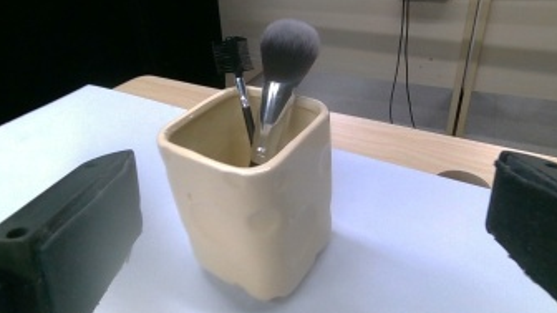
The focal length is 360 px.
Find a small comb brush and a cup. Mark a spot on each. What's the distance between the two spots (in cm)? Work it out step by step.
Small comb brush: pixel (231, 53), depth ≈ 24.4 cm
Cup: pixel (244, 206), depth ≈ 17.6 cm
Gap in the image plane ≈ 9.2 cm
Depth gap = 24.4 − 17.6 = 6.8 cm
Total distance = √(gap in the image plane² + depth gap²) = √(9.2² + 6.8²) = 11.4 cm
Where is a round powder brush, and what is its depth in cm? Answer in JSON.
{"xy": [285, 47], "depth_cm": 20.3}
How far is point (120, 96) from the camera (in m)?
0.521
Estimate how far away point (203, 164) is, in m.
0.178
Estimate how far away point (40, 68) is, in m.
1.216
